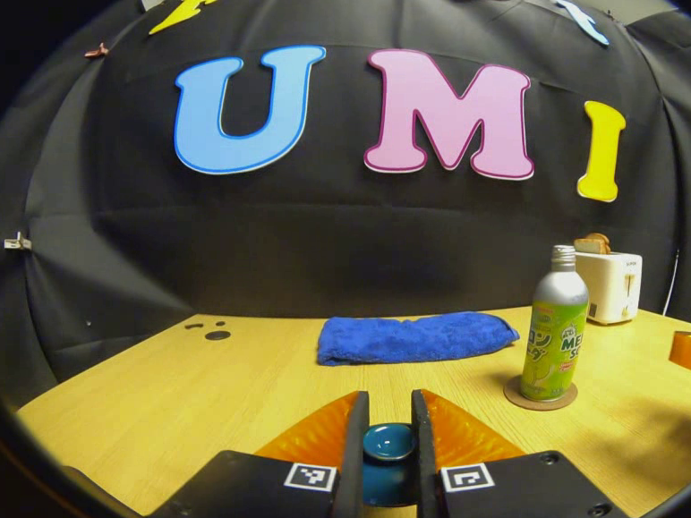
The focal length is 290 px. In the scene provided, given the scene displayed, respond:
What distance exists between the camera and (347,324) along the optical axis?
0.51 metres

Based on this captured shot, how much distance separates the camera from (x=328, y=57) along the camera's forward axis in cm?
45.0

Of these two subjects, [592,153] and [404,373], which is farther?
[592,153]

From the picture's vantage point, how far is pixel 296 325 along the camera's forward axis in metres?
0.59

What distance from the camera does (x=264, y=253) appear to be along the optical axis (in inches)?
21.98

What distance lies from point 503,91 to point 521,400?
65.5cm

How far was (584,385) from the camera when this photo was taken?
23.3 cm

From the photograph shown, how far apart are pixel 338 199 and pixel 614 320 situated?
63.1 centimetres

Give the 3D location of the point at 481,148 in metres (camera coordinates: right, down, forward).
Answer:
(0.263, -0.256, 0.485)

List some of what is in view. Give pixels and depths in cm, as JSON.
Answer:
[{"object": "round dark-blue teacup lid", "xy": [389, 442], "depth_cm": 8.5}]

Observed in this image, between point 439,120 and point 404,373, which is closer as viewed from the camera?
point 404,373

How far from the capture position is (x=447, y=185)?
0.51 meters

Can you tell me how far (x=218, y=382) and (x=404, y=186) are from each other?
1.588 ft

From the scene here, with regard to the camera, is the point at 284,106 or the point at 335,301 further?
the point at 335,301

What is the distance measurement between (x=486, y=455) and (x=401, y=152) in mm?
528

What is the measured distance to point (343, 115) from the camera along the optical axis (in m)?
0.48

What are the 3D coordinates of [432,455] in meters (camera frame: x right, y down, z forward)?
(0.024, 0.068, 0.064)

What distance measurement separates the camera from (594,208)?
49.4 centimetres
